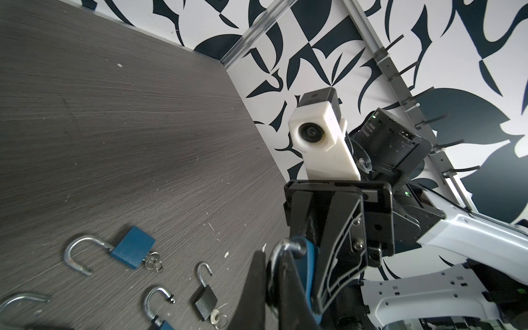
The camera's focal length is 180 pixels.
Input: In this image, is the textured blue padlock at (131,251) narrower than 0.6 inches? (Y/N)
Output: N
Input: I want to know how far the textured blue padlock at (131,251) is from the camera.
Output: ~8.9 inches
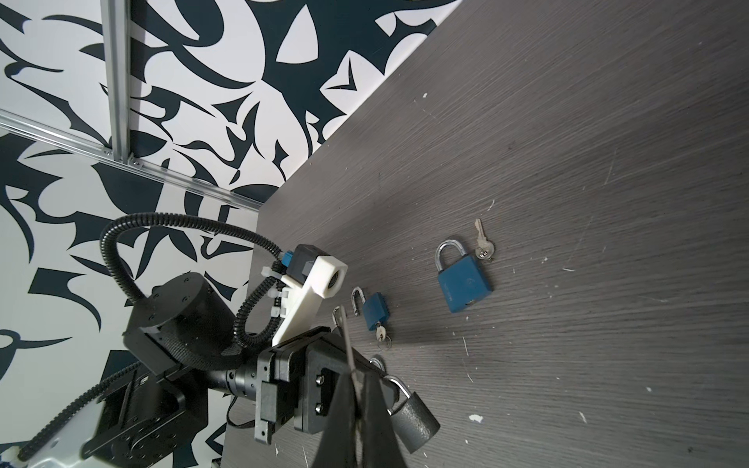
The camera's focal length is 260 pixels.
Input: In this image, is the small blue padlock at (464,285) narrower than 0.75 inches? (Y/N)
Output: N
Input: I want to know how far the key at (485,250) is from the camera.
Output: ~10.5 inches
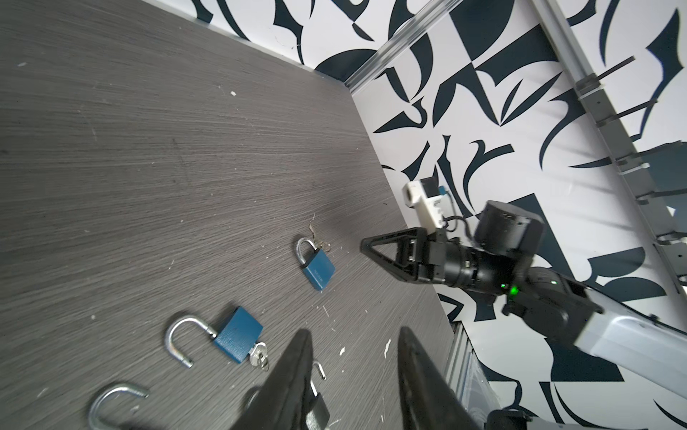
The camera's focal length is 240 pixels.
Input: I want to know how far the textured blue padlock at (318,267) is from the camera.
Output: ~13.6 inches
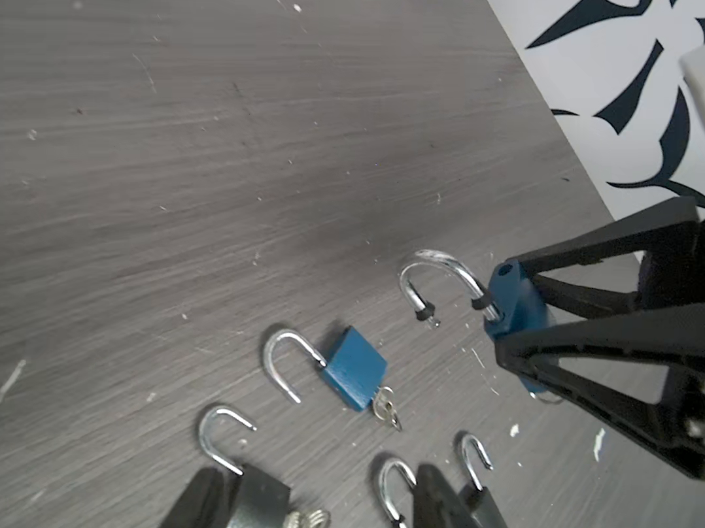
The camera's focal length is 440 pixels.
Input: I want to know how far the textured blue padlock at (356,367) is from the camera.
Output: ~10.8 inches
